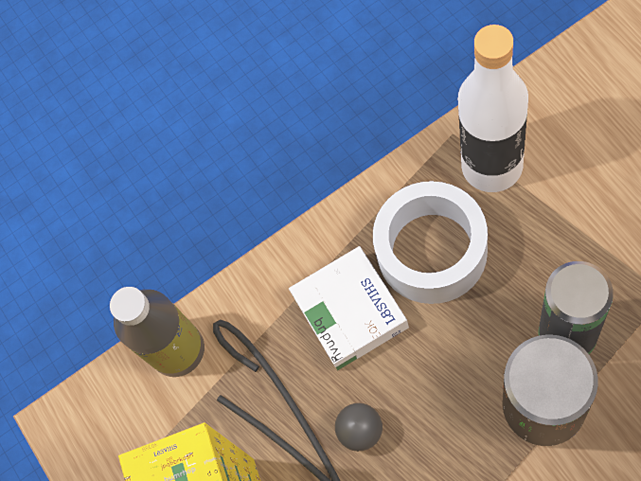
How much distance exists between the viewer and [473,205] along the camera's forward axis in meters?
0.97

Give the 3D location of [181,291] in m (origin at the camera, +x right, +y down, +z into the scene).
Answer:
(-0.269, 0.098, 2.028)

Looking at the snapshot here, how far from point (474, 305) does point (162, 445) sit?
339 millimetres

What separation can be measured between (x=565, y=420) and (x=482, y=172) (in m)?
0.26

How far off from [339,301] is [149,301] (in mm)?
183

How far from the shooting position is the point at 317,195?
2.06 m

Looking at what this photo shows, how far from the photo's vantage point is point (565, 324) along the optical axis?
0.84m

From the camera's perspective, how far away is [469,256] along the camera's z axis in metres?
0.95

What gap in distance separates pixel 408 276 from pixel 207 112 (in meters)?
1.28

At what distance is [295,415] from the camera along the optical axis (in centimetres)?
96.6

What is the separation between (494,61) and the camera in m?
0.81

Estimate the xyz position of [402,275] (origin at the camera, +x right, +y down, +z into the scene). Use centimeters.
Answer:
(7.5, 3.1, 95.3)

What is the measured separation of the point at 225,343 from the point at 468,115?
316mm

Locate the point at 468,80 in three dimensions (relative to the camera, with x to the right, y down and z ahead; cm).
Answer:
(12.5, -13.5, 88.5)

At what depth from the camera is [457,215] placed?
994mm

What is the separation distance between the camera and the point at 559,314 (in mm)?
835

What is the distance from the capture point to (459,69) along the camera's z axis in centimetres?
210.6

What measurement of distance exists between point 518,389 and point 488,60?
0.26m
